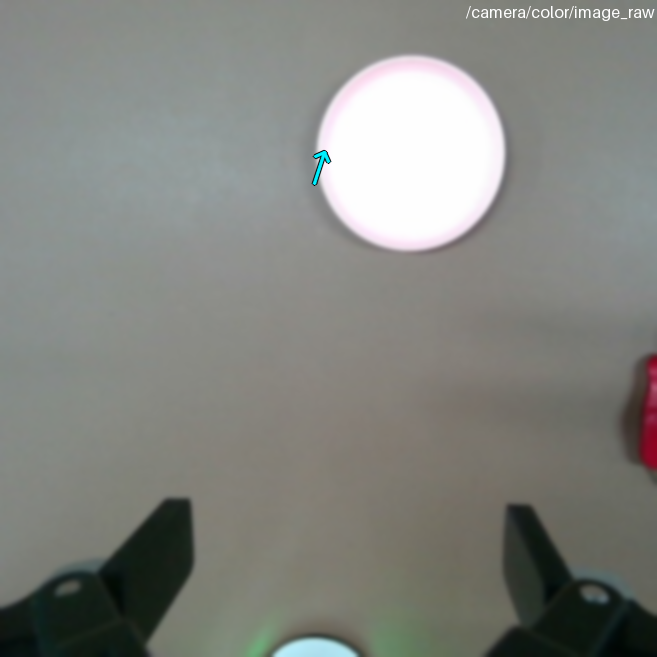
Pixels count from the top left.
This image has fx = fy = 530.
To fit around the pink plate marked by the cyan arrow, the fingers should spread 20 centimetres.
